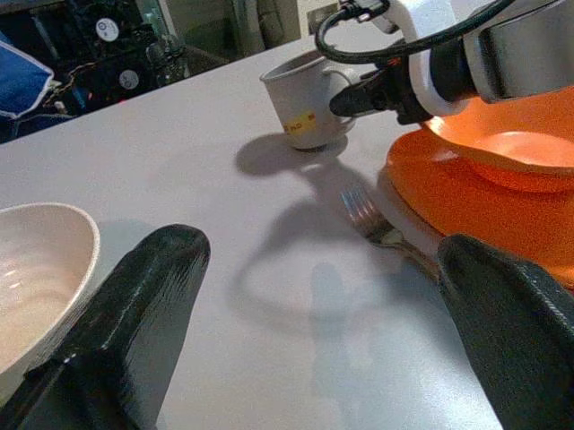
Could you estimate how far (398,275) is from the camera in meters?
0.24

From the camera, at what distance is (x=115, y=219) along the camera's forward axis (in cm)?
33.0

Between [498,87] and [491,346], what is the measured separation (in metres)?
0.19

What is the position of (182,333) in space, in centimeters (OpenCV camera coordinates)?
(-2.6, 2.8, 8.5)

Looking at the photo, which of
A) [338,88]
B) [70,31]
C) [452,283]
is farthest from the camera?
[70,31]

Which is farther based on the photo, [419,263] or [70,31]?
[70,31]

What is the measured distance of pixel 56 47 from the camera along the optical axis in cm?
80.2

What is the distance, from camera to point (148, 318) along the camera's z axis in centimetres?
6.5

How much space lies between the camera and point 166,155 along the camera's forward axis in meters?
0.41

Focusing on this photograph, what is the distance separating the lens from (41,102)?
63.5 cm

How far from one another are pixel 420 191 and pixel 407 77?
0.09 meters

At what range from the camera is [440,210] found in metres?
0.27

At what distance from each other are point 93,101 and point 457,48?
84.3 centimetres

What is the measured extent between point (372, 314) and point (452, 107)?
0.15 m

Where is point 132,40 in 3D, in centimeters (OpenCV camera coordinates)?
(-37.1, -40.2, 84.0)

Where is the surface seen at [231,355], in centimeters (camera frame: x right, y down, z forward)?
(-3.5, 8.3, 21.2)

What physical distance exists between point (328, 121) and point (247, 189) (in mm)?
101

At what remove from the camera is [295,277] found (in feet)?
0.81

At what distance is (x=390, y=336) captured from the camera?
8.08 inches

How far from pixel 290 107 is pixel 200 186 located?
114 mm

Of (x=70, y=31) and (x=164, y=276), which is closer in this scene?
(x=164, y=276)

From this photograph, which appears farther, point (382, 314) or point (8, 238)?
point (8, 238)

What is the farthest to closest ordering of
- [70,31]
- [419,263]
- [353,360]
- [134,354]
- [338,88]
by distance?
[70,31]
[338,88]
[419,263]
[353,360]
[134,354]
